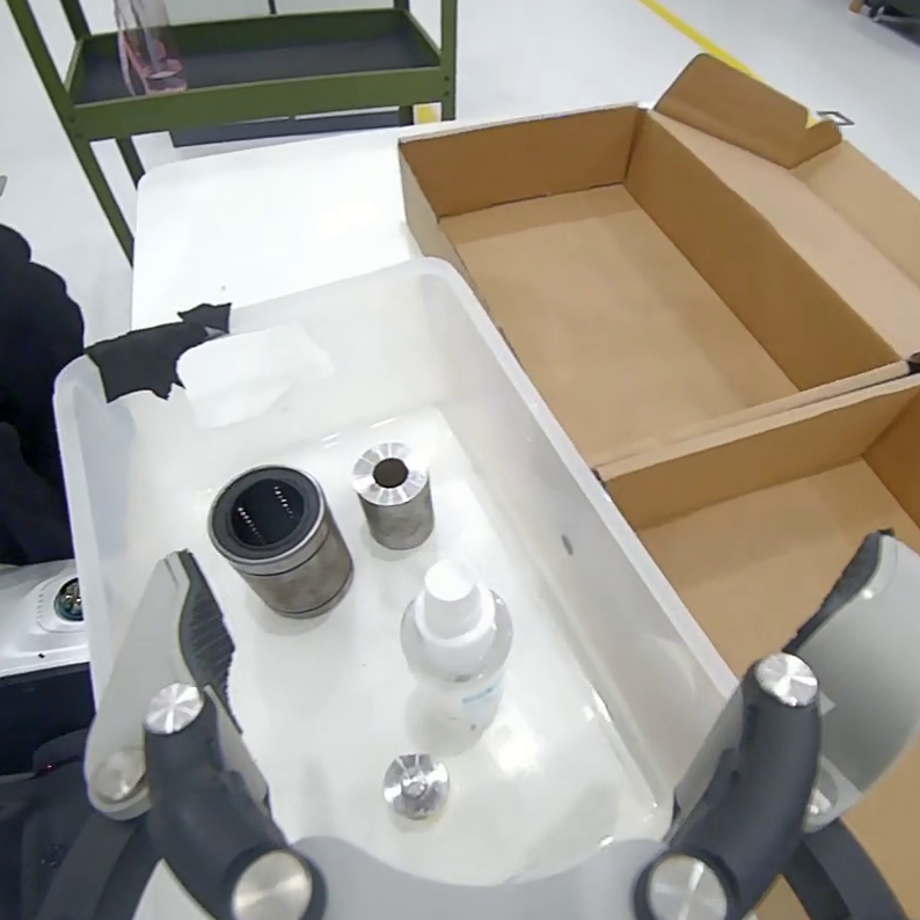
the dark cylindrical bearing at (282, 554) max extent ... 7.8 cm
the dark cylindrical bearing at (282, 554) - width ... 4.6 cm
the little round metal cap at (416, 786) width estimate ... 2.5 cm
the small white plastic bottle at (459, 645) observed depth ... 17.1 cm
